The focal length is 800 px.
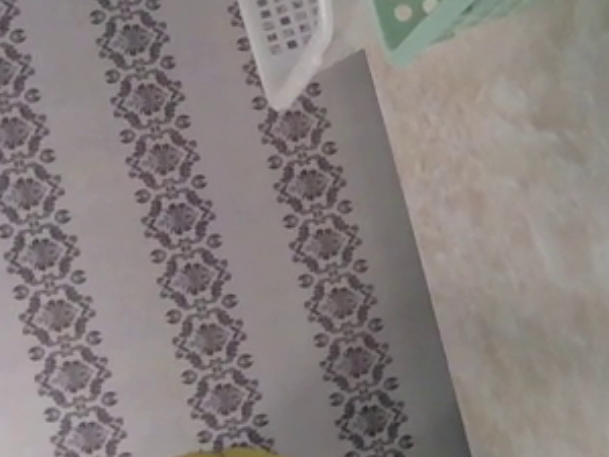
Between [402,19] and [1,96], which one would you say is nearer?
[402,19]

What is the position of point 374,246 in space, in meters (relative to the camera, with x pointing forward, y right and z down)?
(0.797, 0.067, 0.017)

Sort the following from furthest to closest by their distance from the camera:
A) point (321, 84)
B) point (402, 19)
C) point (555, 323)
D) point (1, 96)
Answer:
point (321, 84)
point (1, 96)
point (555, 323)
point (402, 19)

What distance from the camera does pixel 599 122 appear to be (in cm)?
39.8

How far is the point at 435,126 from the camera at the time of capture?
2.003ft

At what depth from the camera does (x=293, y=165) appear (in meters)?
0.783

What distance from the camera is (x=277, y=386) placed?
78.2 cm

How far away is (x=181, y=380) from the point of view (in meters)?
0.767

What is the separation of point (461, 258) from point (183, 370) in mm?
294

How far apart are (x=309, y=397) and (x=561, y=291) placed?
1.169ft

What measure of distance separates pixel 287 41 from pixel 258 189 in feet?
0.548

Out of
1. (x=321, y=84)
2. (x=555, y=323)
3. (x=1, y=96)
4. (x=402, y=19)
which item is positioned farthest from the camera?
(x=321, y=84)

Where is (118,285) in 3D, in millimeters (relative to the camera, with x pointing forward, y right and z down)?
(756, -178, 54)

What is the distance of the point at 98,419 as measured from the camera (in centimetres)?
75.4

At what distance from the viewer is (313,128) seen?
2.578 ft

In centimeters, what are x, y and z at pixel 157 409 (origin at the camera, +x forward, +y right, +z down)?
(76.4, -14.2, 17.3)

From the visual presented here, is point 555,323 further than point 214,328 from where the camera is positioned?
No

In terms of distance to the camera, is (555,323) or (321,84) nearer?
(555,323)

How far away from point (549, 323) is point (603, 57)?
0.193 metres

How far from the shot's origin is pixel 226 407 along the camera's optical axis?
2.540ft

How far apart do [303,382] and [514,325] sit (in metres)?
0.273

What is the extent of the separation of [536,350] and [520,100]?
17.4 centimetres

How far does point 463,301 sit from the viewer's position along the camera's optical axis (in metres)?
0.656
